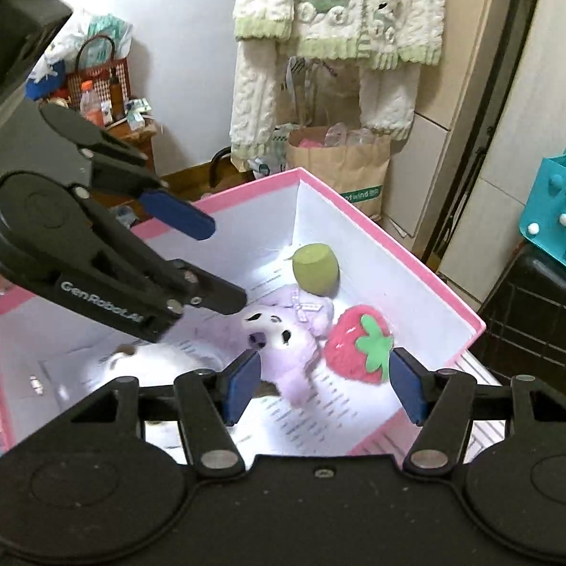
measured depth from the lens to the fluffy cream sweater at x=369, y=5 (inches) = 26
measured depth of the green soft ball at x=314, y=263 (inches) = 12
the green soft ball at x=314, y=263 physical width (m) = 0.04
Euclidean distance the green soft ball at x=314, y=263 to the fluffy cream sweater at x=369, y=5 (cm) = 74
